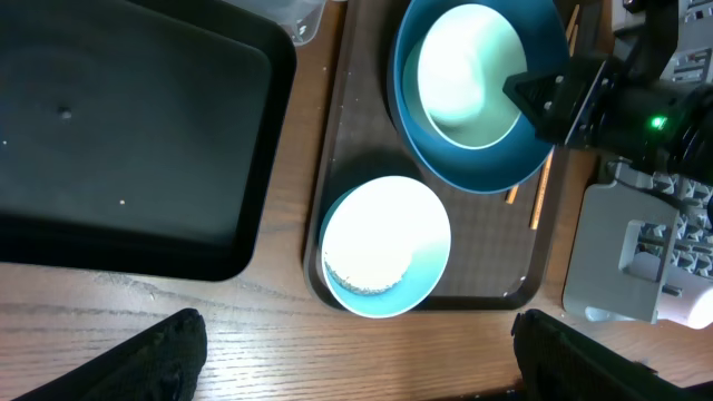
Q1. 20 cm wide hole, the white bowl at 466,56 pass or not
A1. yep

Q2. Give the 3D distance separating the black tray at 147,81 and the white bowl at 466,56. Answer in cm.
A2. 27.4 cm

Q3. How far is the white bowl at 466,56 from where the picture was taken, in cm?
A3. 34.6 cm

